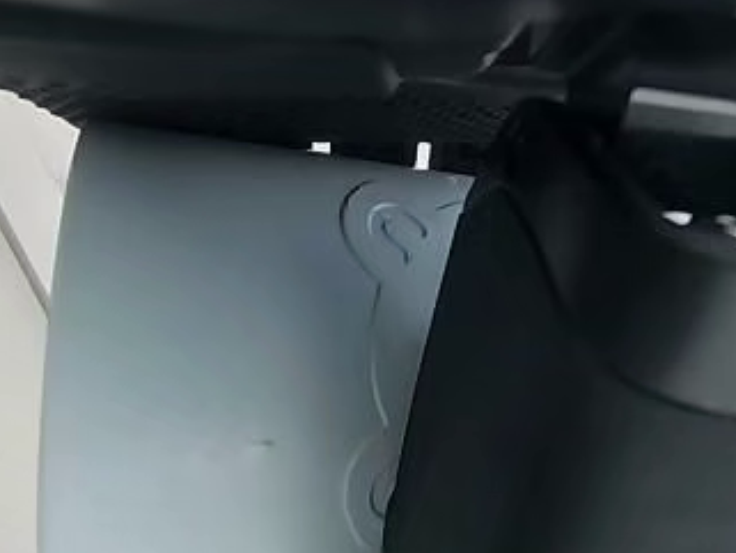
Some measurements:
Which one is deeper in the image, pixel [549, 411] or pixel [225, 400]?
Pixel [225, 400].

What's the range from the camera to pixel [303, 333]? Report lengths in inches. Roughly is fine.
4 inches.

Tell me how far into the scene pixel [241, 120] sits, measured from the camera. Report lengths in inches. Roughly is fine.
3 inches.

Estimate the camera's range to pixel [212, 340]. Report lengths in inches. Roughly is fine.
3 inches.

